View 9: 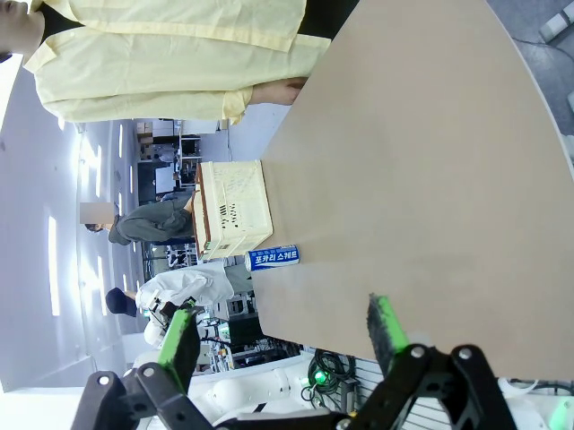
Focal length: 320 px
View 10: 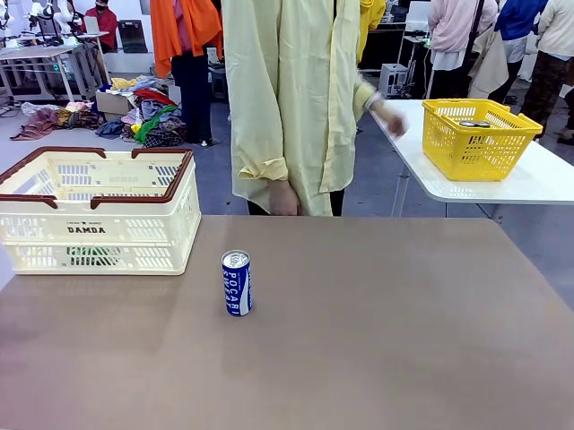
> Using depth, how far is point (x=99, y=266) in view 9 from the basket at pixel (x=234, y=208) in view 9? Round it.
roughly 455cm
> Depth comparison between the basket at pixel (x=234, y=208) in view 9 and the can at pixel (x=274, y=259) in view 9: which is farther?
the basket
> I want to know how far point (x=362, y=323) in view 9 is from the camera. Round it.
roughly 57cm
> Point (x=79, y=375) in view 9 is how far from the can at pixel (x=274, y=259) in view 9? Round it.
roughly 352cm
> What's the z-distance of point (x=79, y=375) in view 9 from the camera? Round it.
roughly 285cm
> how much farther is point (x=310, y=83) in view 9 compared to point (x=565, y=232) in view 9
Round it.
roughly 44cm
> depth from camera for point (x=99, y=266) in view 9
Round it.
roughly 448cm
